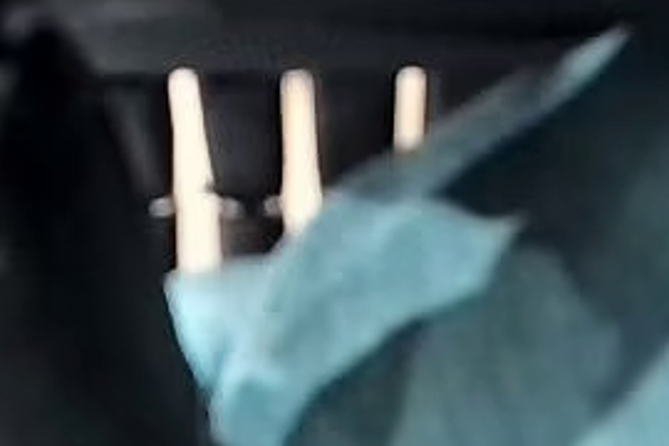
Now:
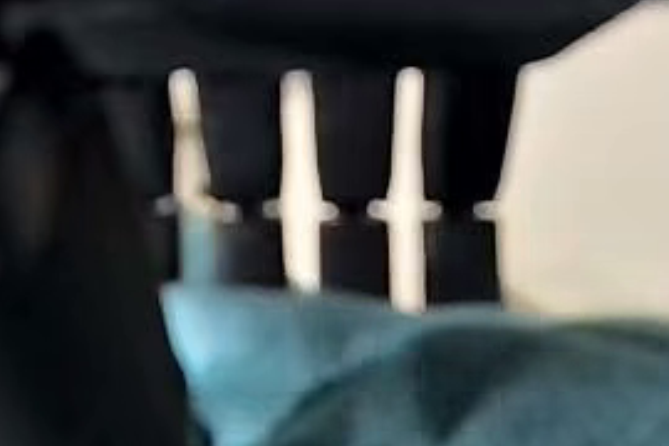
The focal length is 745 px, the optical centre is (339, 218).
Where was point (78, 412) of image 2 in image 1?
on the gripper
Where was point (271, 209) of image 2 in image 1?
moved
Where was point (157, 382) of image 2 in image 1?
on the gripper
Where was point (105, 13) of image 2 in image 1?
on the gripper
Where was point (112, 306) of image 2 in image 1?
on the gripper
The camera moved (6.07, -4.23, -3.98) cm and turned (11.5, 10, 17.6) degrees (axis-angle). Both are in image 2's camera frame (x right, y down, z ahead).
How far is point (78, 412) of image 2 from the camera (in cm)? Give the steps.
In image 1: it moves with the camera, so can't triangulate
Estimated depth: about 7.2 cm
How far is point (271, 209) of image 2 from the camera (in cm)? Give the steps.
In image 1: it moved, so can't triangulate
Estimated depth: about 14.3 cm
